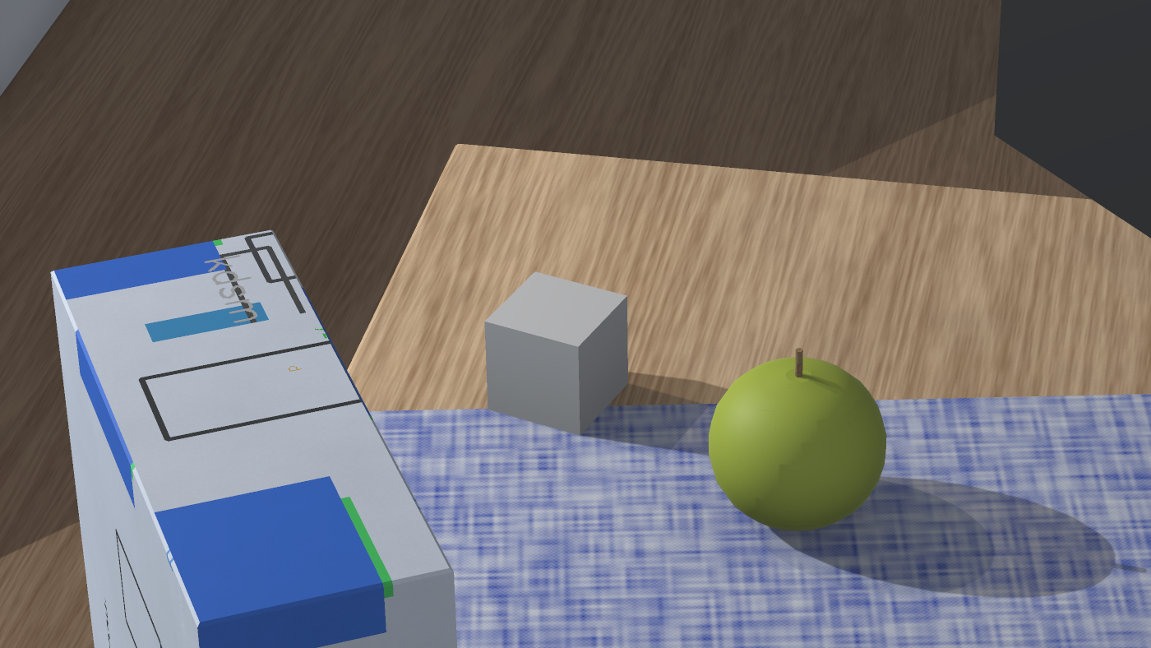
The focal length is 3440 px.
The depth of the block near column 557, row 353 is 1.21 meters.
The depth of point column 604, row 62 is 2.86 meters.
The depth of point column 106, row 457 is 0.88 meters.
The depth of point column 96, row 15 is 2.95 meters.
